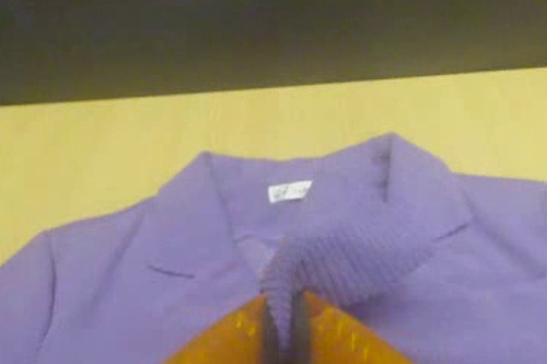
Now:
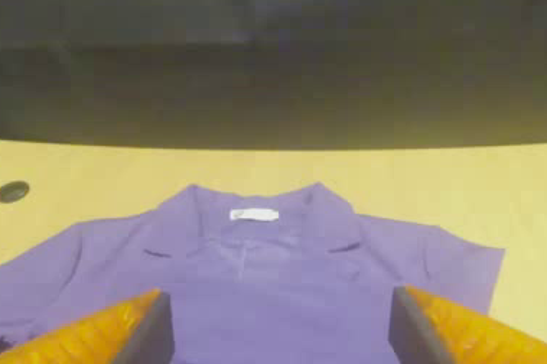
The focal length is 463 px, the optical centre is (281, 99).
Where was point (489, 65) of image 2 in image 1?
out of view
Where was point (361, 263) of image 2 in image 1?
[480, 254]
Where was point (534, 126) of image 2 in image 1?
out of view
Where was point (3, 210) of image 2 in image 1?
out of view
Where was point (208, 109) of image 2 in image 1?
[210, 38]
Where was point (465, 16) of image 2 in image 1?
out of view
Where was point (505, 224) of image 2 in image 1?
out of view
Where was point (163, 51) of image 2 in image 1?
out of view
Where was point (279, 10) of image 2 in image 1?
out of view
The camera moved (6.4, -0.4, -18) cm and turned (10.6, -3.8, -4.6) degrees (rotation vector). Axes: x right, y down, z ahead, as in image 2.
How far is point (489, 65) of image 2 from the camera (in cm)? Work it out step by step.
In image 1: out of view, so can't triangulate
Estimated depth: about 55.7 cm
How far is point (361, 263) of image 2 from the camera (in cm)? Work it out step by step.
In image 1: (480, 254)
Lens distortion: too large to triangulate
Estimated depth: about 42.6 cm
